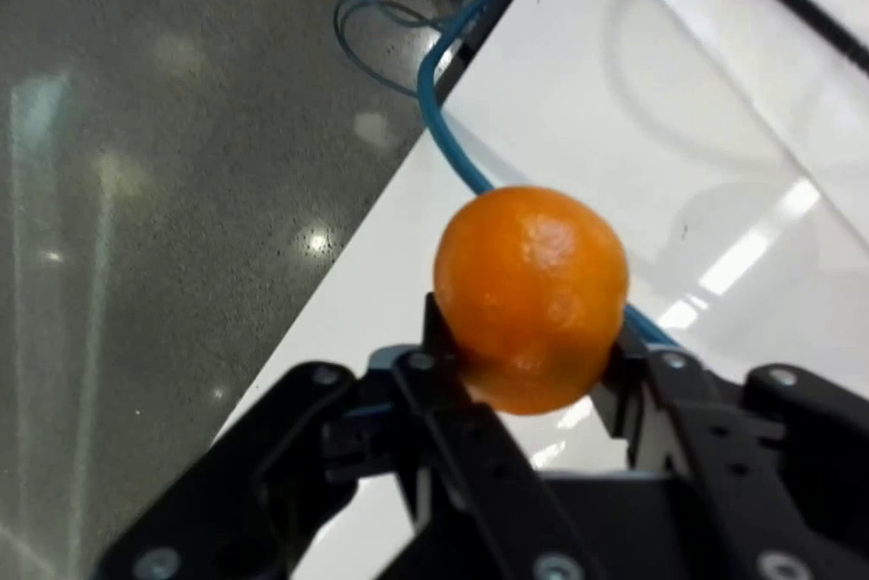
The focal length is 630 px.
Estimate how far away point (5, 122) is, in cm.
132.7
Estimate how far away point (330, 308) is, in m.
0.348
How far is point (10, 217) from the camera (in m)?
1.392
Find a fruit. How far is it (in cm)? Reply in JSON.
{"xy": [532, 281], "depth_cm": 14.2}
